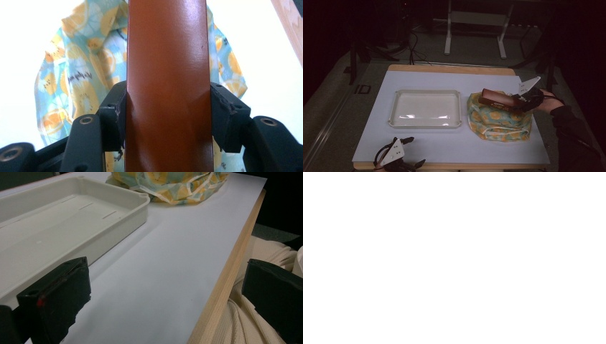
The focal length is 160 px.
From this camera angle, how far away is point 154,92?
84 millimetres

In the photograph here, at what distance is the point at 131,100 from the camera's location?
3.29 inches

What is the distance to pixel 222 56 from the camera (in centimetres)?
22.9

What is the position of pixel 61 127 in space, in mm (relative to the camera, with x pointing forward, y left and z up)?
(195, 114, -52)

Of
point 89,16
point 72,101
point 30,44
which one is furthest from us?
point 30,44

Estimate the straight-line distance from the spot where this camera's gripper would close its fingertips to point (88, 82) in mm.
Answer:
94

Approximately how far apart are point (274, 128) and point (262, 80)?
25.1 cm

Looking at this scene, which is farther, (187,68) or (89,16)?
(89,16)

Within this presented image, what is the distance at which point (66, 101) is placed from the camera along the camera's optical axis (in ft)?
0.655

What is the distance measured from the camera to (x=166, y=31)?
88mm

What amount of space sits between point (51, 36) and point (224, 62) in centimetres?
25.7

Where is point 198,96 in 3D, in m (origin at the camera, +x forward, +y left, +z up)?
(0.083, -0.026, -0.005)

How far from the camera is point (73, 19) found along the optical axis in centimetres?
16.1

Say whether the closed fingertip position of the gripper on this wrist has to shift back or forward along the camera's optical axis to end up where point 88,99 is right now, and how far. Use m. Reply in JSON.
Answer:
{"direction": "forward", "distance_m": 0.052}

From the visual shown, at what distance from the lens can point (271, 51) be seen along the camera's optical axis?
0.278 meters

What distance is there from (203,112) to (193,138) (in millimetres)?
14

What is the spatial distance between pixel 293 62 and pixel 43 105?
409mm

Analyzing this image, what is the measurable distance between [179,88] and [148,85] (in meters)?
0.017

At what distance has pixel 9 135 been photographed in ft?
0.649

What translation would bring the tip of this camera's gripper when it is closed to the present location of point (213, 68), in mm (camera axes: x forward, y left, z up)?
(58, -60, 28)

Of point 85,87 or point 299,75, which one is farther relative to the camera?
point 299,75

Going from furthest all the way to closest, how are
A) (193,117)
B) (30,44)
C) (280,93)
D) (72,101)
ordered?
(280,93) → (30,44) → (72,101) → (193,117)

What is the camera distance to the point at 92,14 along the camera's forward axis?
0.174 meters

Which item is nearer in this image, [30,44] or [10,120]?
[10,120]

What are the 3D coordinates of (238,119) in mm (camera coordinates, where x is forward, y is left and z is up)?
(68, -38, -14)

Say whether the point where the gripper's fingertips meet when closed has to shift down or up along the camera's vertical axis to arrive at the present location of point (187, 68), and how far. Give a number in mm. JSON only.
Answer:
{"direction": "up", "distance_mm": 18}
